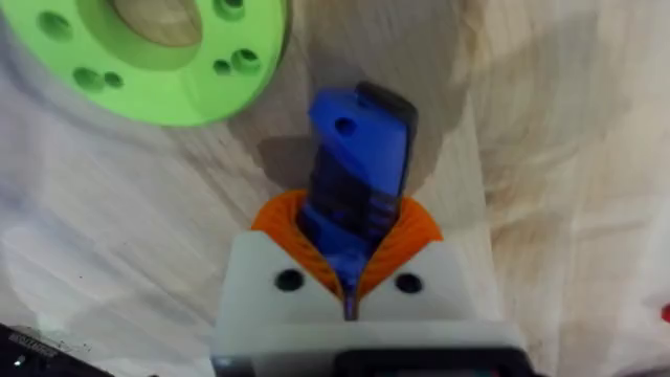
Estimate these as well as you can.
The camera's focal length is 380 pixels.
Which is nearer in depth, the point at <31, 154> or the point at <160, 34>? The point at <160, 34> sits closer.
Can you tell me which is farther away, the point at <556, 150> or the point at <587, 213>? My answer is the point at <587, 213>.
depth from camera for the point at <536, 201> The camera is 21.4 cm from the point at <536, 201>.
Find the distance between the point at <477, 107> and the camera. The point at <477, 107> sits about 17.2 cm away.
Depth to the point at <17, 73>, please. Approximately 15.9 cm.
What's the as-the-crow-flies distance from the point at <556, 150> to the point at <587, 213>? roughly 5.9 cm
